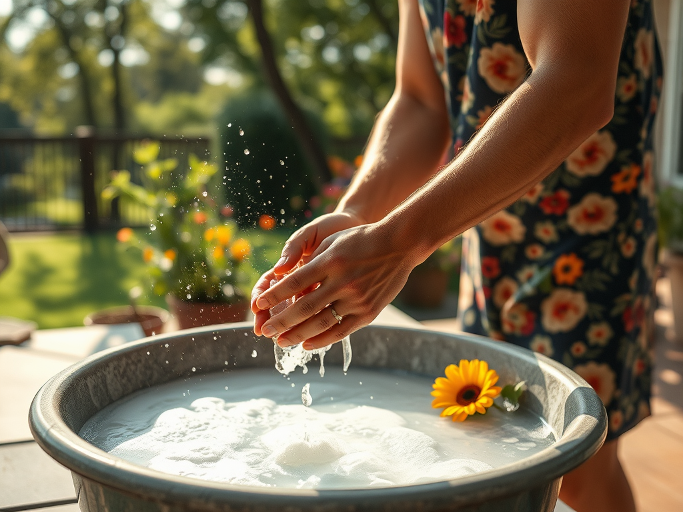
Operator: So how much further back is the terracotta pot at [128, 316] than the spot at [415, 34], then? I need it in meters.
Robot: 1.34 m
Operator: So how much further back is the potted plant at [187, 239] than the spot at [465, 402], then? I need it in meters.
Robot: 1.50 m
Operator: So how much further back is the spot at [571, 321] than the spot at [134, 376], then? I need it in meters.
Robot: 0.23 m
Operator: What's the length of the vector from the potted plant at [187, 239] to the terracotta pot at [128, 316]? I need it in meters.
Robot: 0.34 m
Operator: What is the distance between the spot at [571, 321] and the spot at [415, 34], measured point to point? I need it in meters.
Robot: 0.47 m
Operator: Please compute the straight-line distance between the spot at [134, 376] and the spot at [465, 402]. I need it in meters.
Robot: 0.37 m
